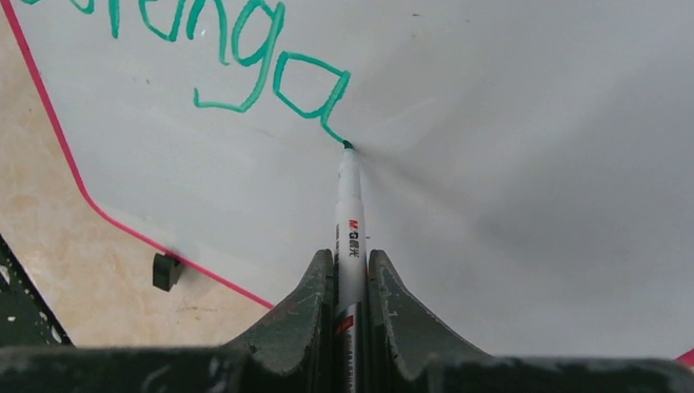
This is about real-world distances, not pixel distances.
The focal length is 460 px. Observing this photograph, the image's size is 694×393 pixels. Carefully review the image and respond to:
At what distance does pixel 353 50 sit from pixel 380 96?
19mm

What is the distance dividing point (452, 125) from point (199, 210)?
6.85 inches

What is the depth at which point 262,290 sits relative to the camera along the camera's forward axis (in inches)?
11.75

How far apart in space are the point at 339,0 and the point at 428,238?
103 mm

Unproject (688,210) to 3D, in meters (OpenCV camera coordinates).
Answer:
(0.104, 0.004, 0.132)

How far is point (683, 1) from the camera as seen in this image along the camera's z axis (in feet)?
0.343

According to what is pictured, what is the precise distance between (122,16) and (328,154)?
10.8cm

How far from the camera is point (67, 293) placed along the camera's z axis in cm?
36.4

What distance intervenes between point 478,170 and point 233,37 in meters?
0.107

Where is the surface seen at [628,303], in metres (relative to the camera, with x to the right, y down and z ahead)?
(0.105, 0.040, 0.164)

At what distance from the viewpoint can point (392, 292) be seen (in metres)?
0.100

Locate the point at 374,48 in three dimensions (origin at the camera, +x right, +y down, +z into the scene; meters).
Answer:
(0.009, -0.050, 0.153)

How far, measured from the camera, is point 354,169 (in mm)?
173

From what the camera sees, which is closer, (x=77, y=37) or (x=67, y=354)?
(x=67, y=354)

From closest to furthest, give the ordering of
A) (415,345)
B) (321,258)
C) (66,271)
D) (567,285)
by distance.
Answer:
(415,345) → (321,258) → (567,285) → (66,271)

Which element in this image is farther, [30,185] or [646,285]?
[30,185]

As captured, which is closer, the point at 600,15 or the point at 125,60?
the point at 600,15

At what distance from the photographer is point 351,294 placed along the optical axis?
10.5cm

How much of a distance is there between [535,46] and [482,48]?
1.5 centimetres

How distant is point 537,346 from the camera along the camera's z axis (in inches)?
8.29

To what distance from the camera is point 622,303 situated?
0.544ft

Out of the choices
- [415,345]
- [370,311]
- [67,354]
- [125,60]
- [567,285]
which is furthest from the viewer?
[125,60]

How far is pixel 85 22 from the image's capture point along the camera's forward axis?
8.39 inches
